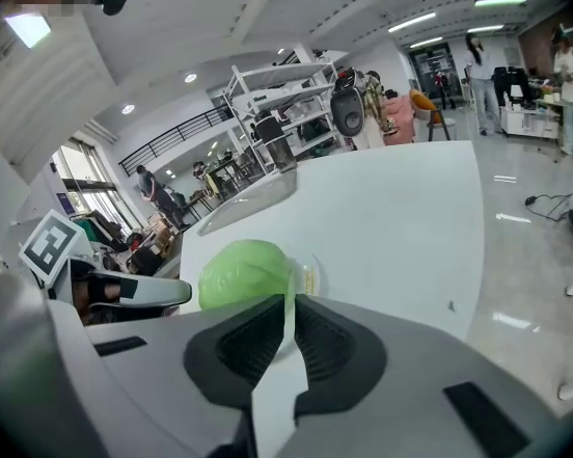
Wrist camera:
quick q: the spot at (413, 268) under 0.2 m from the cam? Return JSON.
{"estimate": true}
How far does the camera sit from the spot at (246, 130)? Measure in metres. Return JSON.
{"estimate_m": 2.118}
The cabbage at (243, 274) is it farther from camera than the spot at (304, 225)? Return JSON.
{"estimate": false}
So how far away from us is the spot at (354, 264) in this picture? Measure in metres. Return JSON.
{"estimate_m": 0.153}
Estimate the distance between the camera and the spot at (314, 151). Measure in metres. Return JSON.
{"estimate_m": 2.465}
